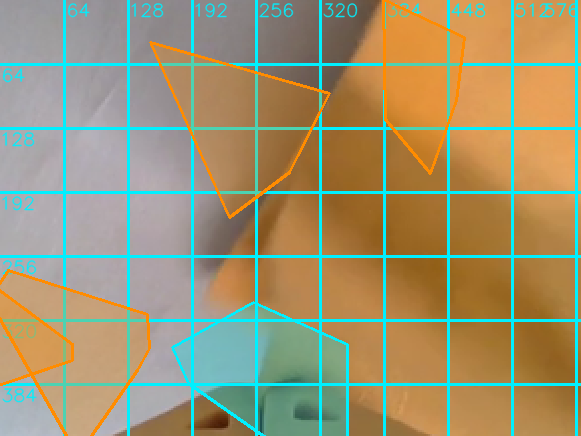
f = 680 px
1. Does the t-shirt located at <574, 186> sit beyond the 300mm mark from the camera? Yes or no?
no
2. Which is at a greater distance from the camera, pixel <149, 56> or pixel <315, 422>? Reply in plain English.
Ranking pixel <149, 56> and pixel <315, 422> by depth, the farther comes out as pixel <149, 56>.
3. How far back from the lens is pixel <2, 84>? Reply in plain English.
In this image, the depth of pixel <2, 84> is roughly 154mm.
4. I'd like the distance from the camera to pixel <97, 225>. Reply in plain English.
The z-distance from the camera to pixel <97, 225> is 172mm.
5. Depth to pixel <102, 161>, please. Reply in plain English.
From the lens, pixel <102, 161> is about 169mm away.
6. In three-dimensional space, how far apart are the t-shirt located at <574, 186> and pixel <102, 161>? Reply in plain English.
The t-shirt located at <574, 186> and pixel <102, 161> are 140mm apart.
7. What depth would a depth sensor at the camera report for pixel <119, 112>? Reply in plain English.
From the lens, pixel <119, 112> is about 169mm away.
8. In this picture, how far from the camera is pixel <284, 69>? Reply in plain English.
The distance from the camera to pixel <284, 69> is 189mm.
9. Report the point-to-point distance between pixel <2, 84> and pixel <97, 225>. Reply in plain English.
The Euclidean distance from pixel <2, 84> to pixel <97, 225> measures 41mm.
